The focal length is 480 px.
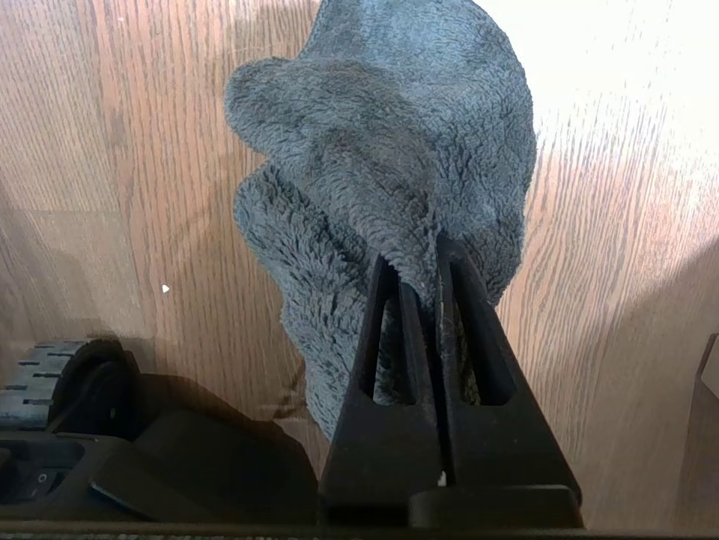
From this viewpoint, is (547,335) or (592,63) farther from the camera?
(547,335)

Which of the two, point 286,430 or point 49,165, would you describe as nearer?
point 49,165

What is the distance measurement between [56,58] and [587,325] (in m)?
0.569

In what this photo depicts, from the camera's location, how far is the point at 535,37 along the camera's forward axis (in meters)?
0.395

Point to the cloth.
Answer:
[382, 164]

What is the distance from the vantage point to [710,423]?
55.2 centimetres

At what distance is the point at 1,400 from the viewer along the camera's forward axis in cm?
43.3

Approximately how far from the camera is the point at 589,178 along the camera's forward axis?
1.447 feet

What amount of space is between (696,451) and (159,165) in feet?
2.278

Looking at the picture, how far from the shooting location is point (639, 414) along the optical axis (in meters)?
0.552

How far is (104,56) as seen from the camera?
422 millimetres

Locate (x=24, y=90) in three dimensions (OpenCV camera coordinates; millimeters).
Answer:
(-300, -160, 438)

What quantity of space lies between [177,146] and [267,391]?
0.280 meters

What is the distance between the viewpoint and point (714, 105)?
41.0 cm

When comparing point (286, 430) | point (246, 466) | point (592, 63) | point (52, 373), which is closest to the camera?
point (592, 63)

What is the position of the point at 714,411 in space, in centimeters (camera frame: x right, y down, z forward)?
(42.0, 16.7, 54.5)

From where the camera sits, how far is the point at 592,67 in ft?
1.318

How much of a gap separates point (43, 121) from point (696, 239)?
24.93 inches
